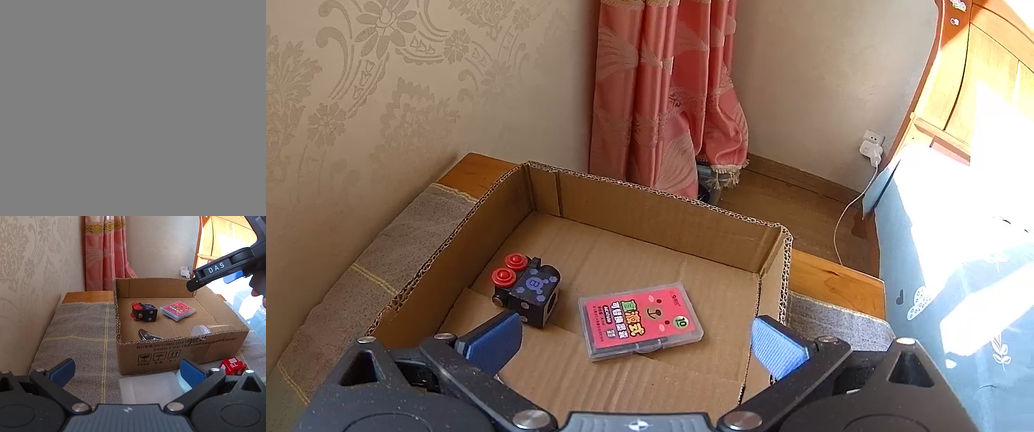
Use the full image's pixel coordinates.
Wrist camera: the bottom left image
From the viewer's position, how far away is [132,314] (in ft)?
1.222

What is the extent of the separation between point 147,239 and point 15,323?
135.8cm

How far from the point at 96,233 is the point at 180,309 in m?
0.632

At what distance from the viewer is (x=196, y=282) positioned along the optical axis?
224 millimetres

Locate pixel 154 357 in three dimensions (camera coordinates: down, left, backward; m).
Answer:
(0.051, -0.032, -0.244)

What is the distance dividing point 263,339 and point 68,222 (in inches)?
39.98

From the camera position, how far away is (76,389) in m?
0.236

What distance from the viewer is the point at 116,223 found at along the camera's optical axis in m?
0.852

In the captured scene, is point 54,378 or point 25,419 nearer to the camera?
point 25,419

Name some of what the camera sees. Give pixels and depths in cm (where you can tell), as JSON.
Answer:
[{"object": "clip", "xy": [149, 336]}, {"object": "clear cup", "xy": [206, 329]}, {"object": "cloth-covered worktop", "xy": [82, 332], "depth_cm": 33.8}, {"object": "cardboard box", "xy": [182, 349], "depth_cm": 24.4}, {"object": "red toy train", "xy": [232, 367], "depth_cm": 24.8}]

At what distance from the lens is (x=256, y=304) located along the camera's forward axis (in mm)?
744

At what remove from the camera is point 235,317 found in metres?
0.293

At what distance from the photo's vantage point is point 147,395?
0.197 m

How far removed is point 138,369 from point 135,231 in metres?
1.323

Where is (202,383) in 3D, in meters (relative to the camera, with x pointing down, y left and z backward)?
(0.032, -0.038, -0.078)

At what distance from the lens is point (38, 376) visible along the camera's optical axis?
80 millimetres

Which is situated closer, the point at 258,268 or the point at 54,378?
the point at 54,378
